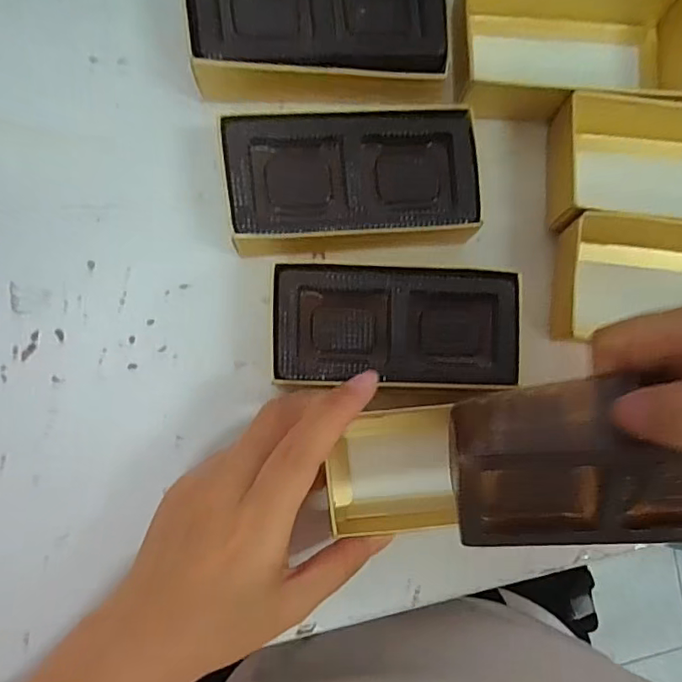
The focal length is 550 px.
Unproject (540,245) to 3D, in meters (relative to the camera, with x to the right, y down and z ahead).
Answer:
(0.108, -0.048, 0.294)

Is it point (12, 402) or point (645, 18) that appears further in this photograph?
point (645, 18)

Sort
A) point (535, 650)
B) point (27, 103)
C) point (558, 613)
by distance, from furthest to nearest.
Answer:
point (558, 613)
point (27, 103)
point (535, 650)

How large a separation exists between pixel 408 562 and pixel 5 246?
9.66 inches

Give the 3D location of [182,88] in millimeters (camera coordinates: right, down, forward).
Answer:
(-74, -117, 297)

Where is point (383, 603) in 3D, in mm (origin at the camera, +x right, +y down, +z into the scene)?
(22, 135, 261)

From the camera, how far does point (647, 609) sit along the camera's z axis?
3.127 feet

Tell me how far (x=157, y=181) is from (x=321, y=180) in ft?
0.271

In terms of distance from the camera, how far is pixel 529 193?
30.0cm

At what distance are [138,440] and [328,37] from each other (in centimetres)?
20.7

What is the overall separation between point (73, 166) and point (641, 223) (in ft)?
0.947

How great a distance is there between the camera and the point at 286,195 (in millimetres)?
265

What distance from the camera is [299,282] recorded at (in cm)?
25.8

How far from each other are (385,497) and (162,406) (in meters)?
0.118

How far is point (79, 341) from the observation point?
0.909 ft

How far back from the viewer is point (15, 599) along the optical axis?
10.18 inches

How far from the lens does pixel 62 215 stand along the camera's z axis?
0.286 m

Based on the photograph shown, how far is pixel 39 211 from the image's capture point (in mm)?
286

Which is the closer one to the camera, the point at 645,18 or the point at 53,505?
the point at 53,505

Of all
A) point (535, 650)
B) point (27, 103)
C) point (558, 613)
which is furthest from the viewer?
point (558, 613)

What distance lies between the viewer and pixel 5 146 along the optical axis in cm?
29.0
